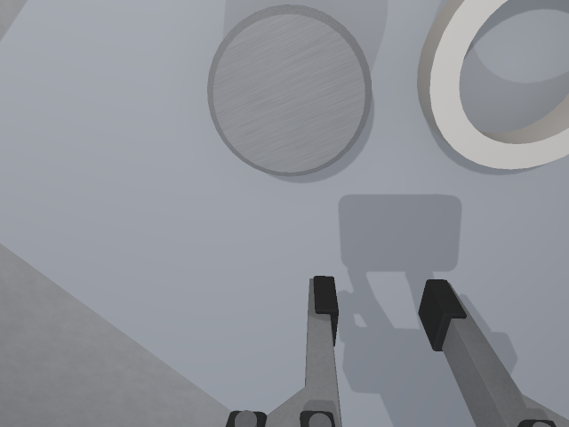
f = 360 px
[request] What's the depth of the can at pixel [289, 90] in this frame?
[reply] 0.178 m
[request] Straight-line distance, point [192, 33] to the can at pixel [289, 90]?
[reply] 0.071 m
[request] Between point [444, 381] and point [26, 233], which is nearer the lens?
[reply] point [26, 233]
